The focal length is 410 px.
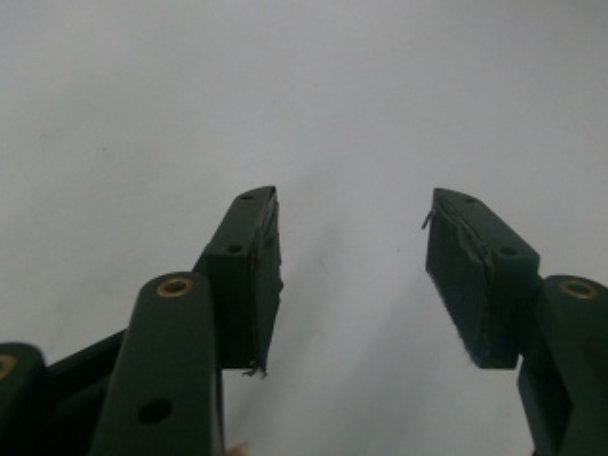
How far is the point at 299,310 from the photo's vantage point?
14.9cm

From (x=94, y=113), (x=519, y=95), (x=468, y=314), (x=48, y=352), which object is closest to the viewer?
(x=468, y=314)

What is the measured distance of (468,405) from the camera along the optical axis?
14.6 cm

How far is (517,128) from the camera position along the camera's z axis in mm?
184

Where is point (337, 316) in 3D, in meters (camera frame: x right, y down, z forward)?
(0.012, 0.032, 0.150)

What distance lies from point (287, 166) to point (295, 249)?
3.4 cm

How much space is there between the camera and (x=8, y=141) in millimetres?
155

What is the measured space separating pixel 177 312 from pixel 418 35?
0.584 ft

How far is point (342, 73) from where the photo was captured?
18.1 cm

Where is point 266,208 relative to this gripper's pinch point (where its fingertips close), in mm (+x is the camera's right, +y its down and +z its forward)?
(-20, 0, -6)

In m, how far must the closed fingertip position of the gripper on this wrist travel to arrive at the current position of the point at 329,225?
0.05

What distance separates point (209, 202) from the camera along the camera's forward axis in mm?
157

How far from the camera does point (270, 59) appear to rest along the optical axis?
0.18 m

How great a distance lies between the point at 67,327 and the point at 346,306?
0.09 m

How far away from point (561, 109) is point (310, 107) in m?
0.12

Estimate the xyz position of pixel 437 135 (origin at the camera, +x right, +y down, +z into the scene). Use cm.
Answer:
(5.9, -4.0, 17.7)

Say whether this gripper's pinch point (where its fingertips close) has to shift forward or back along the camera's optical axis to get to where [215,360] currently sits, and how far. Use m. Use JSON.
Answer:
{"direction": "back", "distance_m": 0.041}

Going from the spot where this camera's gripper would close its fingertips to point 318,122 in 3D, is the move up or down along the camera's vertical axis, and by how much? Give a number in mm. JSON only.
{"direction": "up", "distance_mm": 39}

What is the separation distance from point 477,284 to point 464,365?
0.08 m

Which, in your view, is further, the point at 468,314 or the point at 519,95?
the point at 519,95

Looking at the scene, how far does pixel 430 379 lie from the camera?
147 mm

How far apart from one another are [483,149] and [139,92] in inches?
5.76

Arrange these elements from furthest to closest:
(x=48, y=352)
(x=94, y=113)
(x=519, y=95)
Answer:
(x=519, y=95) > (x=94, y=113) > (x=48, y=352)

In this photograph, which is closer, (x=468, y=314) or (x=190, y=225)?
(x=468, y=314)

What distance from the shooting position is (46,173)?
15.3 centimetres

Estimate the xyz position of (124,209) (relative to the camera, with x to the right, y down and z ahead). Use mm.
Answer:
(-64, -6, 152)
